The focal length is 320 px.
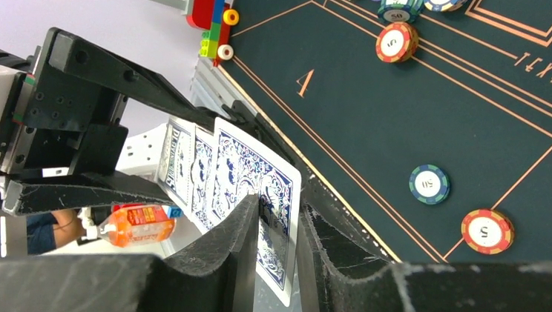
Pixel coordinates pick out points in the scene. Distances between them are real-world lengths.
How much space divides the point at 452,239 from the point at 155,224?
68.1 cm

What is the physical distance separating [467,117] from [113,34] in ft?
1.998

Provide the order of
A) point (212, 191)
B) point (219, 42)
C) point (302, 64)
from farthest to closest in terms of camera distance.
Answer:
point (219, 42) > point (302, 64) > point (212, 191)

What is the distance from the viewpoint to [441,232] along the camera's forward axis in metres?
0.328

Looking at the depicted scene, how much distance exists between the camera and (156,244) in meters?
0.951

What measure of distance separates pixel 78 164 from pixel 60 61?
78 millimetres

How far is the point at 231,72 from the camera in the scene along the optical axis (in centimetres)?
63.9

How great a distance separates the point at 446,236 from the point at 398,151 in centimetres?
10.3

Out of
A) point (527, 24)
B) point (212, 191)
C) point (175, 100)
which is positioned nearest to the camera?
point (212, 191)

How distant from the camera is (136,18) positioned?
613 millimetres

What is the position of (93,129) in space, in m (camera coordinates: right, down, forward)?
(-0.133, -0.019, 0.234)

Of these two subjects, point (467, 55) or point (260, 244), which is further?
point (467, 55)

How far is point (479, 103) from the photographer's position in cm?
29.8

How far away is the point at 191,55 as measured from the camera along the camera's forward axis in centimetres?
72.0

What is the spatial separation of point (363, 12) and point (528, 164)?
248 millimetres

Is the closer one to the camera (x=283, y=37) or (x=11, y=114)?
(x=11, y=114)

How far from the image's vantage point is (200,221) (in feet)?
0.666

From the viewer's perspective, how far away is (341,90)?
0.425 m

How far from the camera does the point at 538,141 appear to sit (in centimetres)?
26.4

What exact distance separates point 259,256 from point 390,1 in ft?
1.076

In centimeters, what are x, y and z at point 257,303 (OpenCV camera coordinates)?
(-3.3, 26.8, 57.7)

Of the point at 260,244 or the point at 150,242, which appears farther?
the point at 150,242

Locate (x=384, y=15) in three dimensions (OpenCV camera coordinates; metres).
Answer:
(0.117, -0.150, 0.345)
